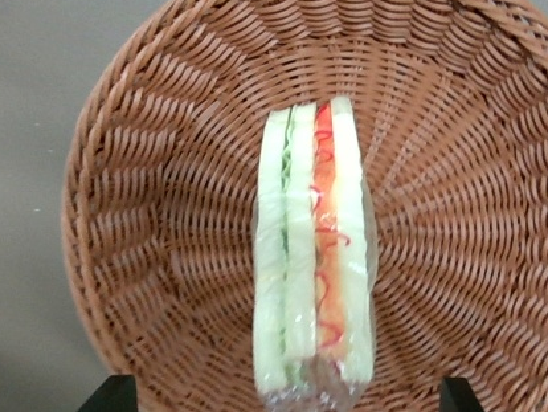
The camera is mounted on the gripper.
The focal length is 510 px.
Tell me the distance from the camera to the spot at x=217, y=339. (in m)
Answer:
The spot at x=217, y=339 has a depth from the camera of 0.32 m.
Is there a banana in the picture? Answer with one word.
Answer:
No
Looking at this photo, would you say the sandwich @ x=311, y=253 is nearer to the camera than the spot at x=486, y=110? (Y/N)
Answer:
Y
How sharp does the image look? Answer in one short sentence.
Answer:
The image is slightly soft, but the main shapes are clear.
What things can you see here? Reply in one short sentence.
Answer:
A wrapped sandwich lies in a round woven basket on a grey surface, with two dark gripper tips at the bottom edge.
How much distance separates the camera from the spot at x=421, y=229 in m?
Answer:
The spot at x=421, y=229 appears at a camera distance of 0.29 m.
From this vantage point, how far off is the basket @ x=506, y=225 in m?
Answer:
The basket @ x=506, y=225 lies at roughly 0.29 m from the camera.
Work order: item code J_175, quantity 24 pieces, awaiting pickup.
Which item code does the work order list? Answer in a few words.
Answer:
J_175
